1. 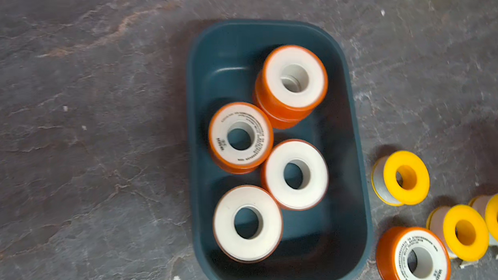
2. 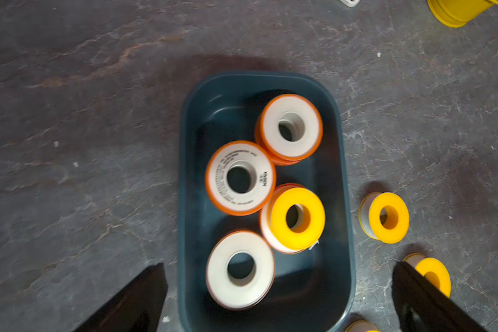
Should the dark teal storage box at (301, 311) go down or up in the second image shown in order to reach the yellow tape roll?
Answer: up
